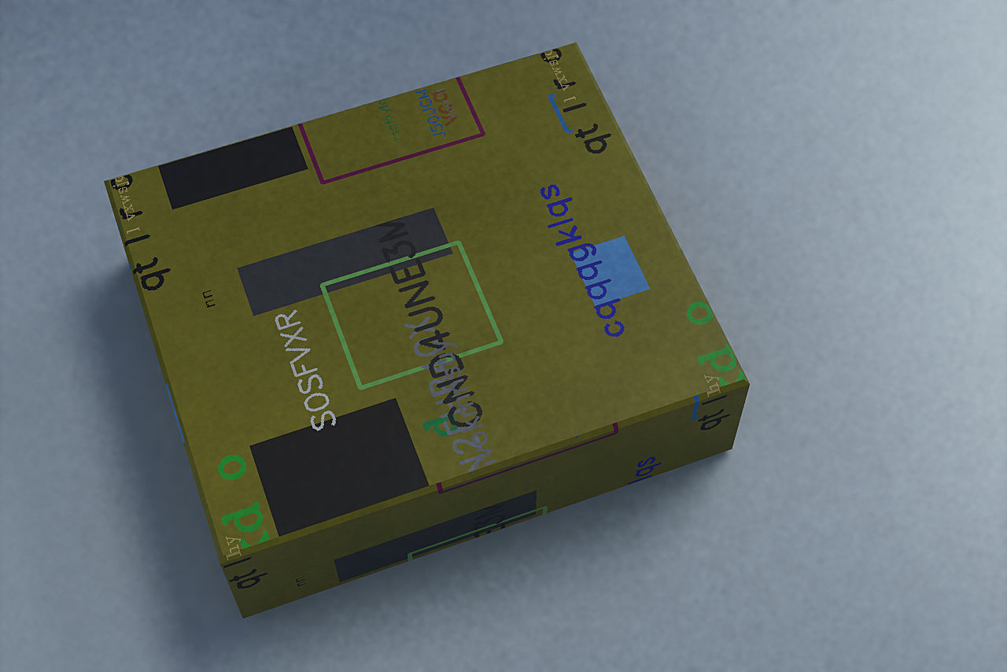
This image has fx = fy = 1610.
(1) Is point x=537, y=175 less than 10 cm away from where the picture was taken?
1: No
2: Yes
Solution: 1
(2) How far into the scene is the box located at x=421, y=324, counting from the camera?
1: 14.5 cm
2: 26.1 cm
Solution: 2
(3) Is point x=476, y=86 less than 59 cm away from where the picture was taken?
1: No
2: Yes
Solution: 2
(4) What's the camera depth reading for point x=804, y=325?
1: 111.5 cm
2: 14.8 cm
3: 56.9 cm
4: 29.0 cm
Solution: 4
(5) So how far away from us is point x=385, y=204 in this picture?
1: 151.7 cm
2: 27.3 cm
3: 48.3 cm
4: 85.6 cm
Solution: 2
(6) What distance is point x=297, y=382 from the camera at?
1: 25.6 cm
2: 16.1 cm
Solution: 1
